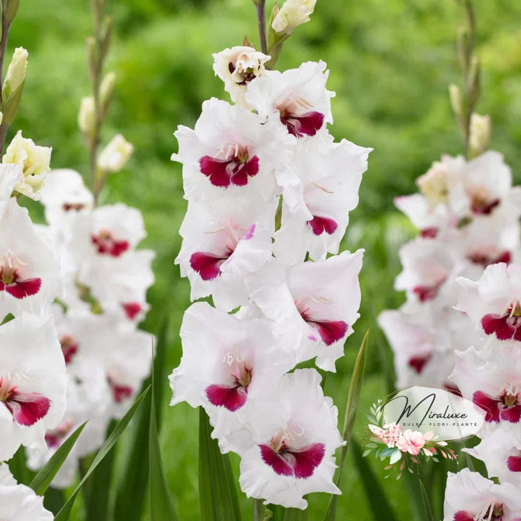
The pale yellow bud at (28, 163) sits 1037 mm from the camera.
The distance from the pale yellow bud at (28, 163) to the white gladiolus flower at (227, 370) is 260 mm.
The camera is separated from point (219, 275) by 999 mm.
